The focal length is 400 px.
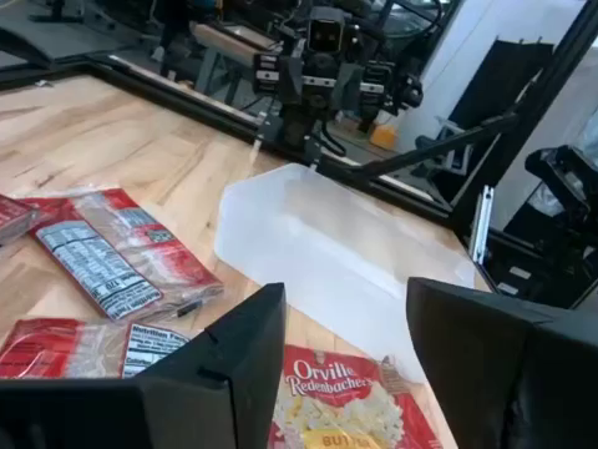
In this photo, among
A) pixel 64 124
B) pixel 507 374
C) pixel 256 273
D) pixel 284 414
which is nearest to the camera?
pixel 507 374

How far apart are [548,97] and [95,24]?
3.821 metres

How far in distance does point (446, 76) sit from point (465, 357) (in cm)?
279.5

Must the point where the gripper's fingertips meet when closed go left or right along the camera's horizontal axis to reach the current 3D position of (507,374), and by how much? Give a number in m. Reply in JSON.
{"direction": "right", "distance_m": 0.019}

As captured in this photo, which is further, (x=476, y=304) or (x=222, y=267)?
(x=222, y=267)

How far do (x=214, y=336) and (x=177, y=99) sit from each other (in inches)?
30.41

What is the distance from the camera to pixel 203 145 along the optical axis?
0.693m

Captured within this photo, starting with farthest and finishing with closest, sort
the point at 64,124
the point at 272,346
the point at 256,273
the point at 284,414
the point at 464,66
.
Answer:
the point at 464,66 > the point at 64,124 > the point at 256,273 > the point at 284,414 > the point at 272,346

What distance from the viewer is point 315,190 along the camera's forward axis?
688mm

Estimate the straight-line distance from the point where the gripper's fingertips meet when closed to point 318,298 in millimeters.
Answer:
314

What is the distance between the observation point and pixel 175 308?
1.078 ft

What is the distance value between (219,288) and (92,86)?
1.802 feet

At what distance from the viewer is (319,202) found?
25.44 inches

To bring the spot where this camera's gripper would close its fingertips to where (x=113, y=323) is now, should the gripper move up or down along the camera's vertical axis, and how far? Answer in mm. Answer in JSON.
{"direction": "down", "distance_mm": 48}

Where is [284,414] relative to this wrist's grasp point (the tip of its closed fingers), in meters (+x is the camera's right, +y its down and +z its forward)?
(-0.022, 0.108, 0.161)

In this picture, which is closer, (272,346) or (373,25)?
(272,346)

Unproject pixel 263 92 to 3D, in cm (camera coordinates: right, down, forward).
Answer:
(-5.2, -19.4, 59.8)

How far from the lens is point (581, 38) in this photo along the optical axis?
2.157ft

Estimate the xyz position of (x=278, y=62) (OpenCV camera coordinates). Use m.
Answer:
(-0.030, -0.232, 0.581)

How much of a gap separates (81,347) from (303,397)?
0.498ft

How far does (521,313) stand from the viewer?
0.208ft

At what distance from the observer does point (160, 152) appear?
1.951 feet

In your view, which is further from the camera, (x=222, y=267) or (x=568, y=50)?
(x=568, y=50)

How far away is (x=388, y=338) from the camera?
0.403 meters

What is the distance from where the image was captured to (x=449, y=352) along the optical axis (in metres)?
0.078

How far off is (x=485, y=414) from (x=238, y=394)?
0.040 metres

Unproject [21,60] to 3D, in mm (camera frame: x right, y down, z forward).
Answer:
(-413, -244, 605)
